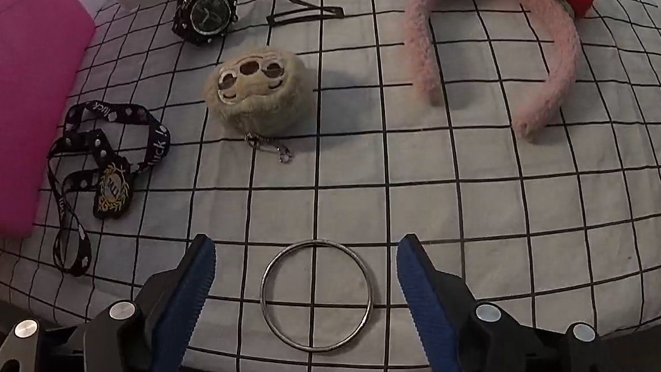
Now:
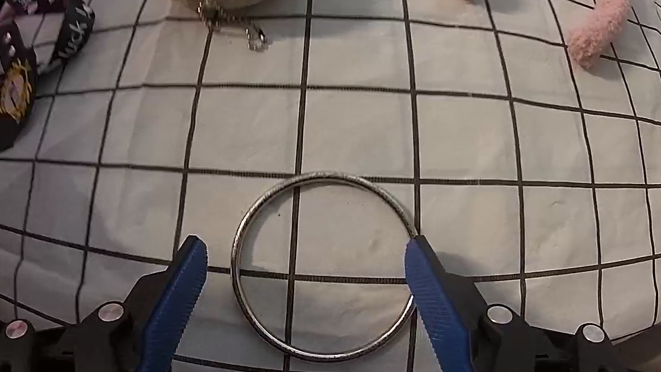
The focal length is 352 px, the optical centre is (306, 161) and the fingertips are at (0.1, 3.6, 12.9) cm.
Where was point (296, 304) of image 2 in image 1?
[314, 322]
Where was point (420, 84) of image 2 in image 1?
[392, 179]
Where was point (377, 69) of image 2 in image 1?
[364, 171]
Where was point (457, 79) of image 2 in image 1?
[419, 172]
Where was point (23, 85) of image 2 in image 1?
[121, 182]
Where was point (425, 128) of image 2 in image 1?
[394, 209]
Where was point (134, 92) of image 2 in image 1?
[208, 192]
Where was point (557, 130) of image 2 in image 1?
[496, 197]
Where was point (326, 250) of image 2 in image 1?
[331, 288]
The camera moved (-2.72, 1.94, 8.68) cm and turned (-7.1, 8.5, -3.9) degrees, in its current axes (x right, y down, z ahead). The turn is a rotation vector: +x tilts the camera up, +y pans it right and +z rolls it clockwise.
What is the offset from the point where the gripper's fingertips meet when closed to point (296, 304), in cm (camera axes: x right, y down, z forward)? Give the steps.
Match in image 1: (314, 322)
Lens distortion: small
Without the rotation = (314, 322) rotated by (7.1, -8.5, 3.9) degrees = (253, 271)
Parallax in x = 253 - 296 = -43 px
Pixels from centre = 253 - 306 = -53 px
Depth = (focal length * move right - pixels from centre * move ahead) / parallax = (352 * (-2.72) - (-53) * 8.68) / (-43) = (-957.44 - (-460.04)) / (-43) = -497.4 / (-43) = 11.6 cm
Right of the camera ~ -0.4 cm
Down from the camera ~ 5.0 cm
Offset = (right, down, depth) - fingertips = (-0.4, 5.0, 11.6) - (0.1, 3.6, 12.9) = (-0.5, 1.4, -1.3) cm
Between the fingers? yes
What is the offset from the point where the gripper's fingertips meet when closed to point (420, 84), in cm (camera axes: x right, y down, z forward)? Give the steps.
Match in image 1: (392, 179)
Lens distortion: small
Without the rotation = (392, 179) rotated by (7.1, -8.5, 3.9) degrees = (338, 139)
Parallax in x = 338 - 420 = -82 px
Pixels from centre = 338 - 306 = 32 px
Depth = (focal length * move right - pixels from centre * move ahead) / parallax = (352 * (-2.72) - 32 * 8.68) / (-82) = (-957.44 - 277.76) / (-82) = -1235.2 / (-82) = 15.1 cm
Right of the camera ~ 5.2 cm
Down from the camera ~ -3.5 cm
Offset = (right, down, depth) - fingertips = (5.2, -3.5, 15.1) - (0.1, 3.6, 12.9) = (5.1, -7.1, 2.2) cm
Between the fingers? no
